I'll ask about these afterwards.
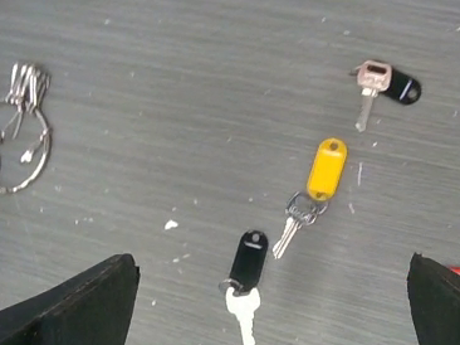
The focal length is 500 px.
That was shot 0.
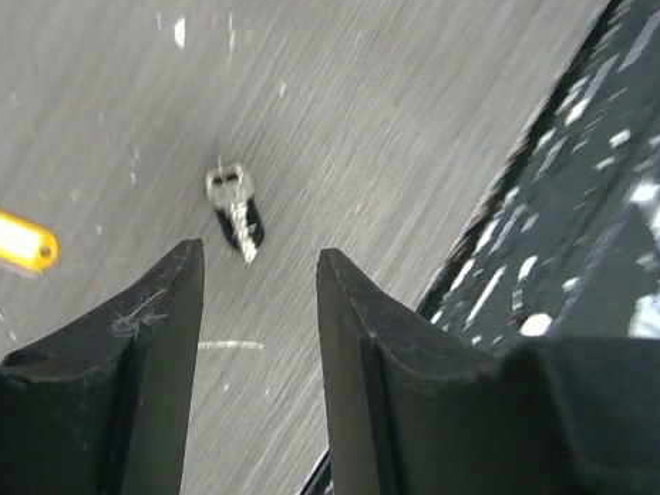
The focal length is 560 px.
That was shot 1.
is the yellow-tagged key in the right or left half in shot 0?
right
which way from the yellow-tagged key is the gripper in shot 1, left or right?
right
